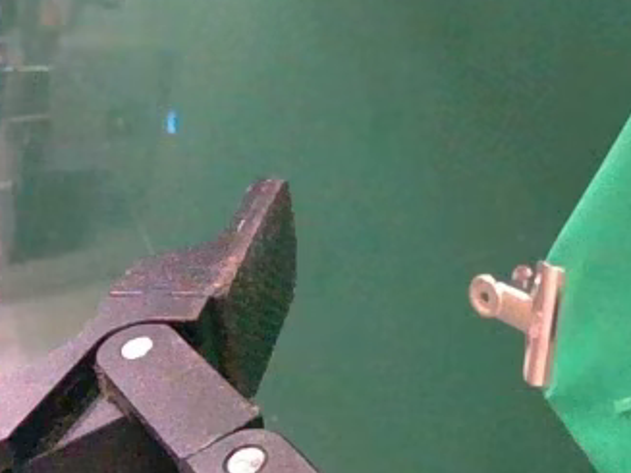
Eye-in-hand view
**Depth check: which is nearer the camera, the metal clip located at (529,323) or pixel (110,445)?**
pixel (110,445)

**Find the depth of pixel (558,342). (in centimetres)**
~47.0 centimeters

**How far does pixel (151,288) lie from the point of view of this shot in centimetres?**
~12.8 centimeters

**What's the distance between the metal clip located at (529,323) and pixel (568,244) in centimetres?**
~6.2 centimeters

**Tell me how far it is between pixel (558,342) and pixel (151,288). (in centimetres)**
~38.2 centimeters

